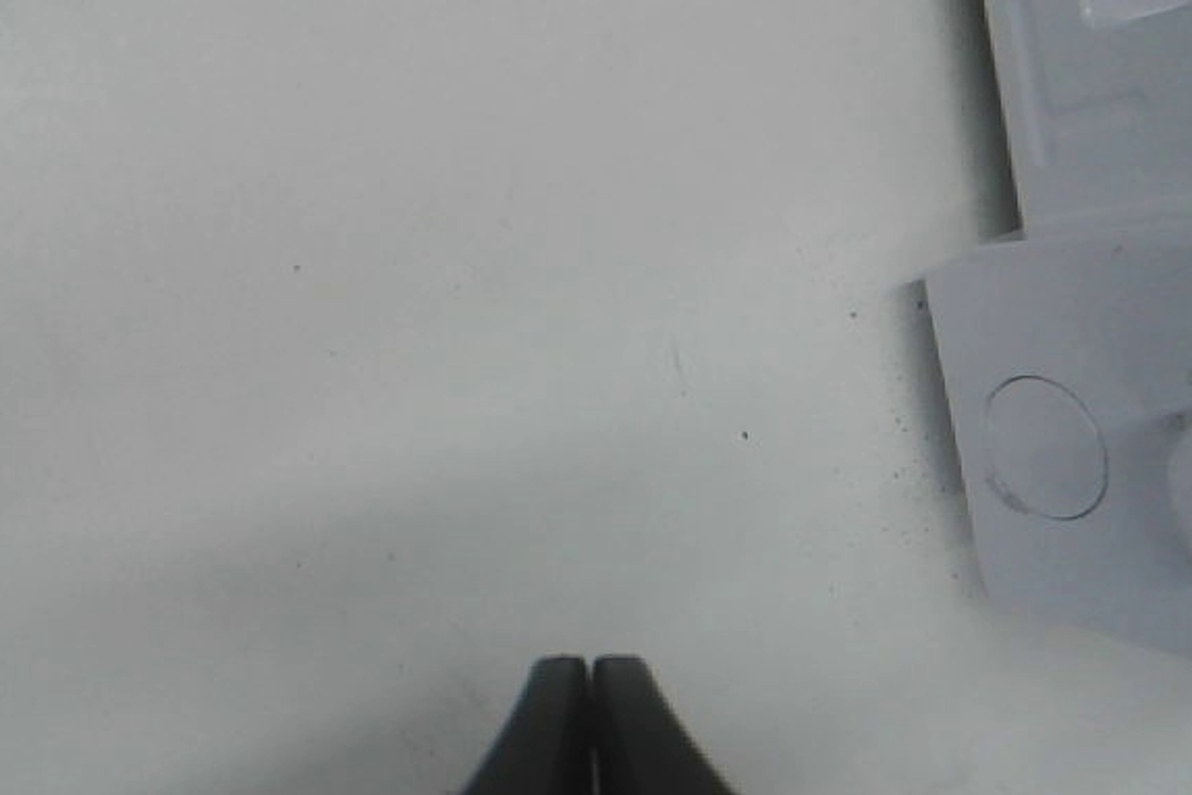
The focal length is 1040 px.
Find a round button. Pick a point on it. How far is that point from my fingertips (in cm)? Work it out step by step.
Where the fingertips would meet: pixel (581, 731), depth ≈ 12.0 cm
Round button: pixel (1047, 447), depth ≈ 23.3 cm
Ahead = object depth − fingertip depth = 23.3 − 12.0 = 11.3 cm
Right of the fingertips ≈ 10.4 cm
Down from the fingertips ≈ -3.4 cm
Distance = √(ahead² + right² + down²) = √(11.3² + 10.4² + (-3.4)²) = 15.7 cm
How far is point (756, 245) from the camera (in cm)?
25.2
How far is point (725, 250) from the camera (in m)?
0.25
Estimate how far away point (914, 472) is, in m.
0.28
